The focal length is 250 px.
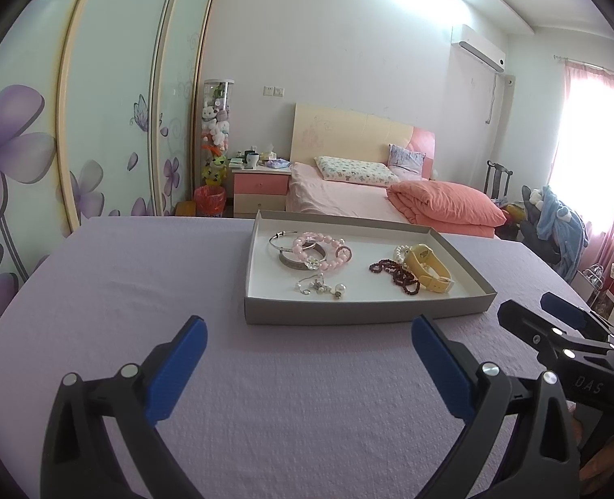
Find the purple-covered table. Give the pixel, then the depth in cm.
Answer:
(128,277), 25.6 cm

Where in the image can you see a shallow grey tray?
(368, 313)

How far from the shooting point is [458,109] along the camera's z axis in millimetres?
2112

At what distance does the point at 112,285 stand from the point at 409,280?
0.395m

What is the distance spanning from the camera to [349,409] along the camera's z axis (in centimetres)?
16.7

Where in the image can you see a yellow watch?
(426, 268)

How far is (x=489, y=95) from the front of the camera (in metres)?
2.025

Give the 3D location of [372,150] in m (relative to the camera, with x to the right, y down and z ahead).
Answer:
(0.619, -0.938, 2.185)

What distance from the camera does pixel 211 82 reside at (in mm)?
1594

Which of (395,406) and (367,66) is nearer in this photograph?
(395,406)

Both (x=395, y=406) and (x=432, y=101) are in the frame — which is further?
(x=432, y=101)

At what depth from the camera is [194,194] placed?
1766 mm

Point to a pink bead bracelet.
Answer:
[323,252]

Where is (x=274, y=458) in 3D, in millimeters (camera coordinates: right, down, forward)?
(-23, 144, 126)

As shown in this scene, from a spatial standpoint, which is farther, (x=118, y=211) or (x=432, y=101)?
(x=432, y=101)

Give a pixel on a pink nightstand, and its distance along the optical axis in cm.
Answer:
(260,187), 192.0 cm

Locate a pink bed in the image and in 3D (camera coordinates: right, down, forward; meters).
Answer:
(355, 196), at (0.323, -0.353, 1.610)

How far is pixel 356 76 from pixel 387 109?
1.483ft

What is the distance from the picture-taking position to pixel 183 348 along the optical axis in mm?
81

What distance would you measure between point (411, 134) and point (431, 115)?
0.395 meters

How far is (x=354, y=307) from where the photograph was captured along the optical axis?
233mm

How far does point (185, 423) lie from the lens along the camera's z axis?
0.135m

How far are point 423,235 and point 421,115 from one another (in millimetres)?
2369
